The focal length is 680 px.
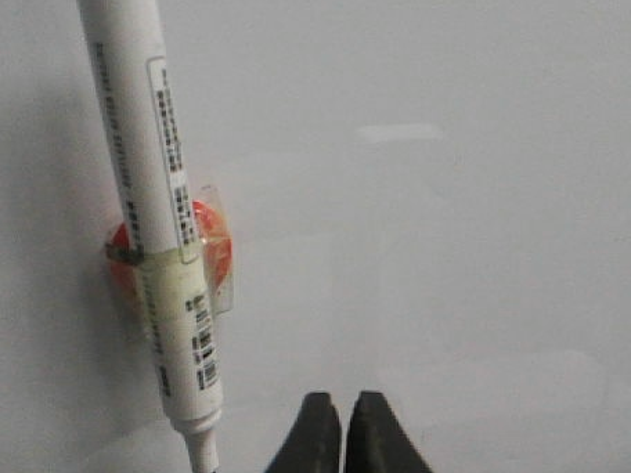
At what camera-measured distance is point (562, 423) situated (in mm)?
267

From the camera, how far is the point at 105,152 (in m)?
0.170

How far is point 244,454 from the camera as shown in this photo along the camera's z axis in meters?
0.211

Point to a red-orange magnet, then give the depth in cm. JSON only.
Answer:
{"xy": [220, 253], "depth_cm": 17.4}

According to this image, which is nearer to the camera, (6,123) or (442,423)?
(6,123)

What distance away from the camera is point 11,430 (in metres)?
0.181

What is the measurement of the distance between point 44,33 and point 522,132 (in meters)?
0.144

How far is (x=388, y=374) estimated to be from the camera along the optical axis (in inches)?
8.77

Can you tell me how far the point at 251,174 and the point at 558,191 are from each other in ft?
0.373

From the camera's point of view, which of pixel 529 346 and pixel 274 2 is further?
pixel 529 346

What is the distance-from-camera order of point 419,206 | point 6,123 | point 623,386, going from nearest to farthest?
point 6,123 < point 419,206 < point 623,386

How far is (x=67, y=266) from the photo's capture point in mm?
174

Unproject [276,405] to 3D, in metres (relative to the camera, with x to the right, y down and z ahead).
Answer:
(-0.012, 0.052, 0.210)

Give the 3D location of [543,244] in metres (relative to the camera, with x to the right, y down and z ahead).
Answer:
(0.080, 0.003, 0.238)

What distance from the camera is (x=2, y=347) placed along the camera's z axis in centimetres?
17.4

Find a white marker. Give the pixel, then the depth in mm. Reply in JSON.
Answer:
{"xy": [150, 206], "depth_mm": 148}

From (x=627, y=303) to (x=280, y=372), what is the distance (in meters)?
0.148

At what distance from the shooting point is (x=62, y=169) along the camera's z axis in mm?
168

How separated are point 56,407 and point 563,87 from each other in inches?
7.21
